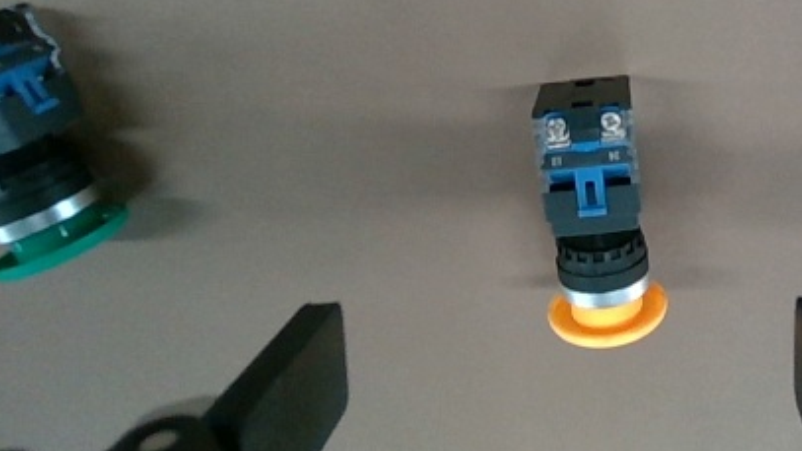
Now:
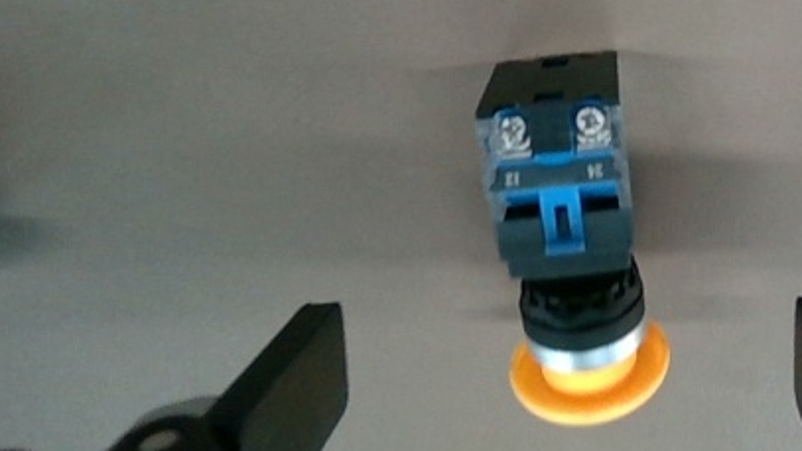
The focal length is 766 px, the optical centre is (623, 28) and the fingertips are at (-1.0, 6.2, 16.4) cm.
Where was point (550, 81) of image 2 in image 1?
[582, 94]
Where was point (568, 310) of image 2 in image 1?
[593, 261]
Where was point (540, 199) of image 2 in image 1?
[575, 177]
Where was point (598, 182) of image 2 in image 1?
[616, 165]
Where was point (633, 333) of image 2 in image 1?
[640, 281]
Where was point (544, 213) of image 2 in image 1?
[578, 187]
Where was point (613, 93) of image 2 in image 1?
[627, 102]
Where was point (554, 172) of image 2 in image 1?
[585, 156]
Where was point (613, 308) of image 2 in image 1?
[626, 260]
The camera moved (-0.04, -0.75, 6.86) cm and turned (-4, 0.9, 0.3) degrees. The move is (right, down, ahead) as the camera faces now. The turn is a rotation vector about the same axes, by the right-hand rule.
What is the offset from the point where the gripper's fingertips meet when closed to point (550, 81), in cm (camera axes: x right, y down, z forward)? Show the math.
Same point in image 1: (582, 94)
Lens distortion: small
Without the rotation = (582, 94) rotated by (4, -0.9, -0.3) degrees = (570, 41)
Parallax in y = 41 - 81 = -40 px
Pixels from centre = 41 - 28 = 13 px
Depth = (focal length * move down - pixels from centre * move ahead) / parallax = (766 * (-0.75) - 13 * 6.86) / (-40) = (-574.5 - 89.18) / (-40) = -663.68 / (-40) = 16.6 cm
Right of the camera = (x - centre x) * depth / focal length = (550 - 623) * 16.6 / 766 = -1.6 cm
Down from the camera = (y - centre y) * depth / focal length = (81 - 28) * 16.6 / 766 = 1.1 cm
Offset = (right, down, depth) - fingertips = (-1.6, 1.1, 16.6) - (-1.0, 6.2, 16.4) = (-0.6, -5.1, 0.2) cm
Is that point where the fingertips would close? no
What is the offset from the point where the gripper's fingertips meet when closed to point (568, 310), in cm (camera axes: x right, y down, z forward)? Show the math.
Same point in image 1: (593, 261)
Lens distortion: small
Without the rotation = (593, 261) rotated by (4, -0.9, -0.3) degrees = (583, 204)
Parallax in y = 204 - 310 = -106 px
Pixels from centre = 204 - 28 = 176 px
Depth = (focal length * move down - pixels from centre * move ahead) / parallax = (766 * (-0.75) - 176 * 6.86) / (-106) = (-574.5 - 1207.36) / (-106) = -1781.86 / (-106) = 16.8 cm
Right of the camera = (x - centre x) * depth / focal length = (568 - 623) * 16.8 / 766 = -1.2 cm
Down from the camera = (y - centre y) * depth / focal length = (310 - 28) * 16.8 / 766 = 6.2 cm
Offset = (right, down, depth) - fingertips = (-1.2, 6.2, 16.8) - (-1.0, 6.2, 16.4) = (-0.2, 0.0, 0.4) cm
Is that point where the fingertips would close? yes
